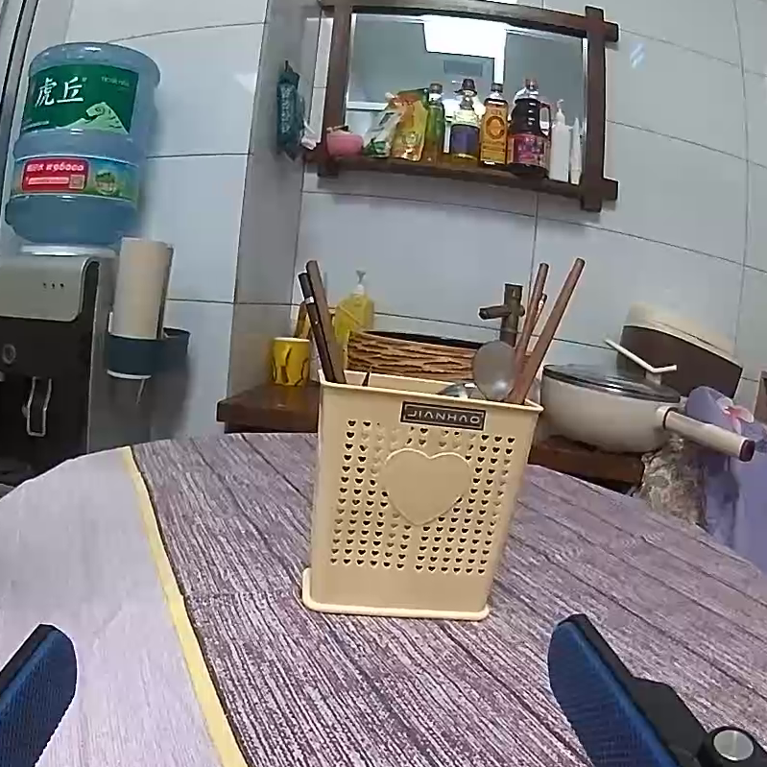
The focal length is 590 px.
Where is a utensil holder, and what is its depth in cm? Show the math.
Position in the image: (421, 510)
Edge pixels: (315, 489), (512, 508)
Size in the image = √((512 - 315)² + (508 - 489)²) = 198 px
True size ≈ 12.9 cm
Depth = focal length · true size / size in the image = 590 · 12.9 / 198 = 38.4 cm
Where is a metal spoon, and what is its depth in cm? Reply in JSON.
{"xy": [492, 368], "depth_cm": 38.9}
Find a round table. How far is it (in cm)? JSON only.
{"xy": [403, 726], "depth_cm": 27.8}
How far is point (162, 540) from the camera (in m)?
0.46
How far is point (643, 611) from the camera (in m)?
0.41
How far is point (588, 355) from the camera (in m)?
1.31
